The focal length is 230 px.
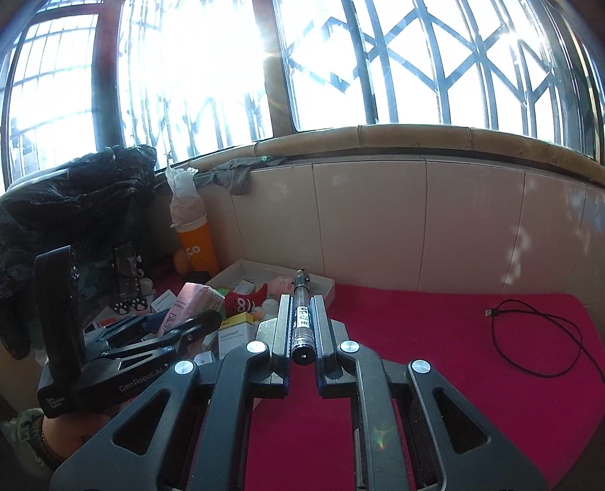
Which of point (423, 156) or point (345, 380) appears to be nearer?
point (345, 380)

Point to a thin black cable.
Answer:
(540, 340)

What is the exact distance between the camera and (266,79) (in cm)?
46.3

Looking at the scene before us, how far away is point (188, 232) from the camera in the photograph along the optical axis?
0.476 metres

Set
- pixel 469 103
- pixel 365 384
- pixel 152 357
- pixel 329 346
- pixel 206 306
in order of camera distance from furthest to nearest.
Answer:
pixel 469 103 > pixel 206 306 > pixel 152 357 > pixel 329 346 > pixel 365 384

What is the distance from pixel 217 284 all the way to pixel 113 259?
0.993 feet

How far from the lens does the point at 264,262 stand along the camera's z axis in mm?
546

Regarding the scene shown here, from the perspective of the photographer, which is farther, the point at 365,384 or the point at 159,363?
the point at 159,363

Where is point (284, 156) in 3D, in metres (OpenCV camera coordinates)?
(-0.030, -0.182, 0.442)

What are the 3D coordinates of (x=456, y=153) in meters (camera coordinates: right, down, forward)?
(0.277, -0.166, 0.321)

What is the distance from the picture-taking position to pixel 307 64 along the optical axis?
0.440m

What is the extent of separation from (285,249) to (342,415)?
13.80 inches

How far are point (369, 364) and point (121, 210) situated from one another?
2.133 feet

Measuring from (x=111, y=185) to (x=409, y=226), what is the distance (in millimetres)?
655

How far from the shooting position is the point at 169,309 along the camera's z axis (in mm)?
193

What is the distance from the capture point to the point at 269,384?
0.069 meters

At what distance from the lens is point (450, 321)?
326 millimetres

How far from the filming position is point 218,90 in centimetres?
58.1
